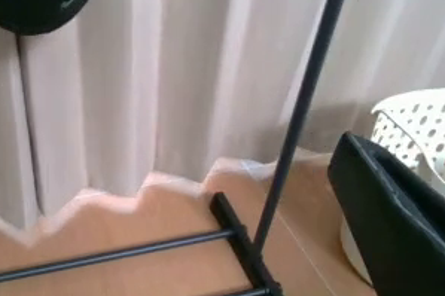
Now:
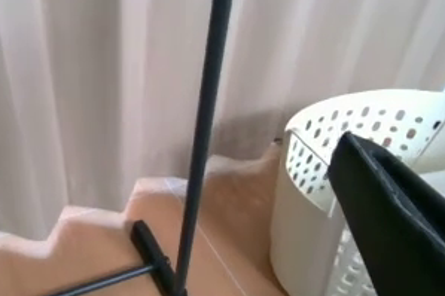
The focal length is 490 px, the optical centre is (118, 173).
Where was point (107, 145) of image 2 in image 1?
[201, 118]
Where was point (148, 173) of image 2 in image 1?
[228, 153]
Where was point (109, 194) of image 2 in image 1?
[193, 165]
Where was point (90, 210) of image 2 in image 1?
[173, 178]
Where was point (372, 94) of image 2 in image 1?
out of view
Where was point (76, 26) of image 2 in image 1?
[191, 7]
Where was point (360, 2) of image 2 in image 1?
out of view
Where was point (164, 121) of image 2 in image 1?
[251, 103]
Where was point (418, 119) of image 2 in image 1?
out of view
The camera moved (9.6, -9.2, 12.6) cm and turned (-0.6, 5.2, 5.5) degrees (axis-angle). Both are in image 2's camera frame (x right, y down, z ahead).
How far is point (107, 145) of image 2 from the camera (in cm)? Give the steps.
Same point in image 1: (201, 118)
Lens distortion: small
With the camera's turn undone = (201, 118) rotated by (0.6, -5.2, -5.5) degrees = (150, 108)
Shift in x = 150 - 107 = 43 px
Pixels from centre = 150 - 118 = 32 px
Depth = (focal length × move right - pixels from centre × move ahead) / shift = (490 × 9.6 - 32 × 12.6) / 43 = (4704 - 403.2) / 43 = 4300.8 / 43 = 100.0 cm
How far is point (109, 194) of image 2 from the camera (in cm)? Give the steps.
Same point in image 1: (193, 165)
Lens distortion: small
With the camera's turn undone = (193, 165) rotated by (0.6, -5.2, -5.5) degrees = (147, 155)
Shift in y = 155 - 194 = -39 px
Pixels from centre = 155 - 173 = -18 px
Depth = (focal length × move down - pixels from centre × move ahead) / shift = (490 × (-9.2) - (-18) × 12.6) / (-39) = (-4508 - (-226.8)) / (-39) = -4281.2 / (-39) = 109.8 cm
